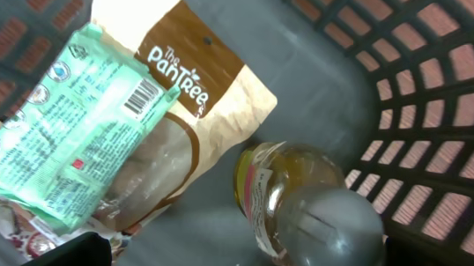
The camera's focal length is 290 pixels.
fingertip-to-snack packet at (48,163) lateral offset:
left 116mm
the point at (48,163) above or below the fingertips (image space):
above
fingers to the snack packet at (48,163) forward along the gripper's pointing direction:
78mm
